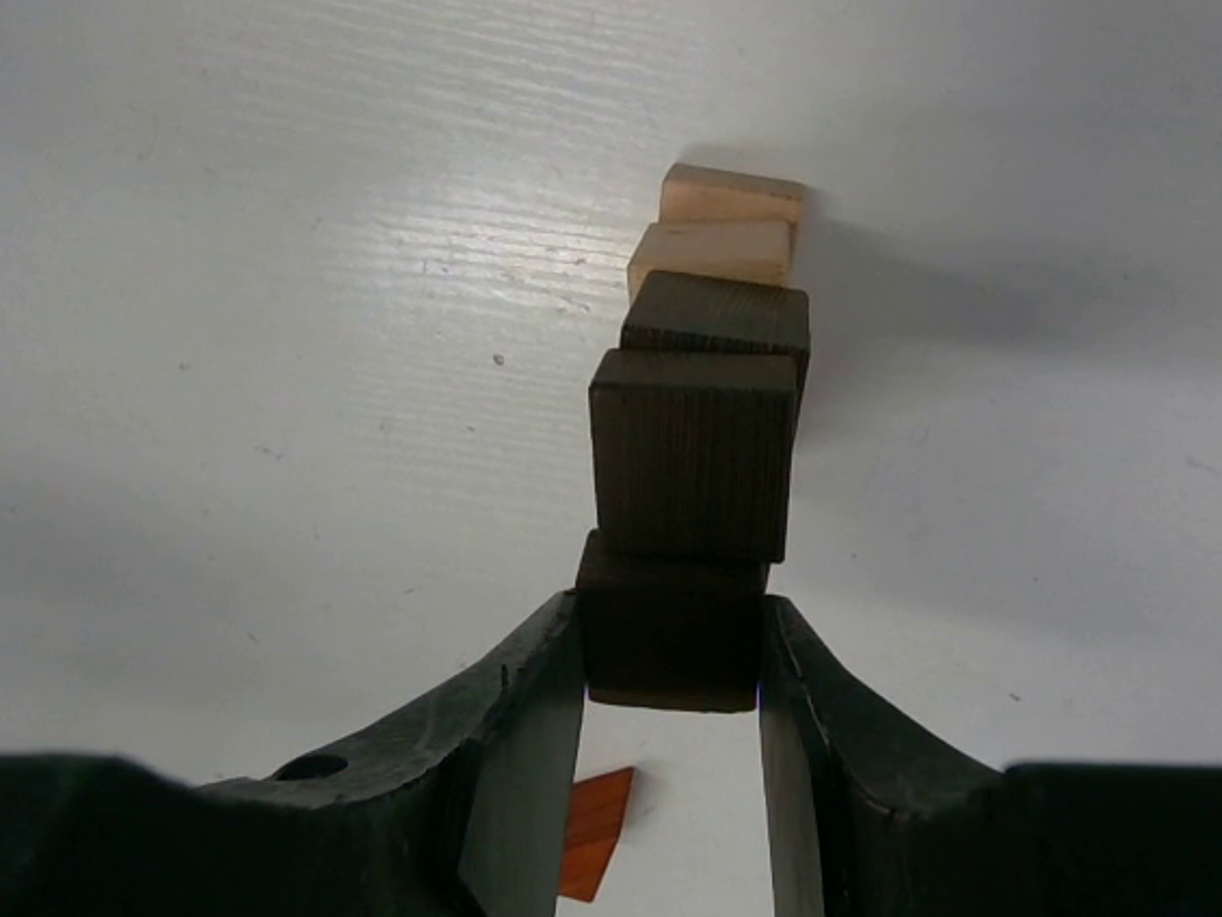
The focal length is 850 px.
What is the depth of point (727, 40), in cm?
17.2
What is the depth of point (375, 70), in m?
0.182
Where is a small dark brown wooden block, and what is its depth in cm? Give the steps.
Pixel: (688, 427)
Opposite edges: (686, 556), (695, 353)
Span in pixels = sqrt((695 - 686)**2 + (556 - 353)**2) = 203 px
True span ~ 3.1 cm
Distance = focal length * true span / span in pixels = 850 * 3.1 / 203 = 13.0 cm
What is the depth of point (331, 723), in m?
0.302
